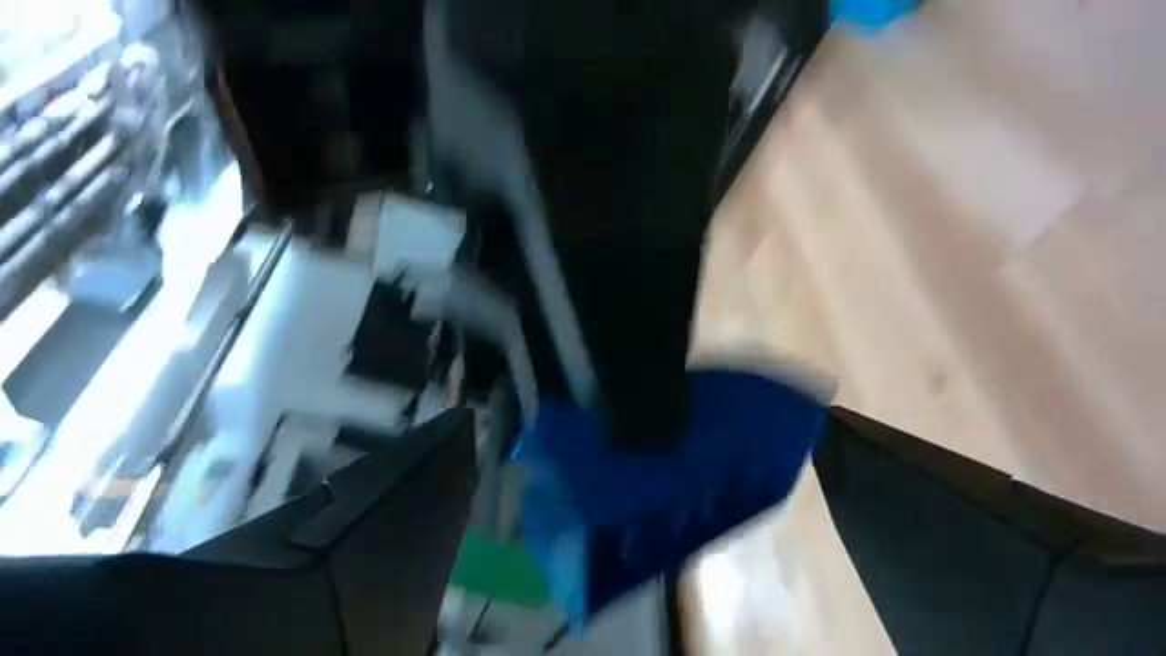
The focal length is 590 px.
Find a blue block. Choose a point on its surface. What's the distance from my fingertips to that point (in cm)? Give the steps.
Where the fingertips would meet: pixel (643, 436), depth ≈ 11.0 cm
Blue block: pixel (622, 511), depth ≈ 8.5 cm
Ahead = object depth − fingertip depth = 8.5 − 11.0 = -2.5 cm
Right of the fingertips ≈ -0.5 cm
Down from the fingertips ≈ 0.7 cm
Straight-line distance = √(ahead² + right² + down²) = √((-2.5)² + (-0.5)² + 0.7²) = 2.6 cm
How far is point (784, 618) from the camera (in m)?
0.379
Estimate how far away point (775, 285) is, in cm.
47.9
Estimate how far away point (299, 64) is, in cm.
13.1
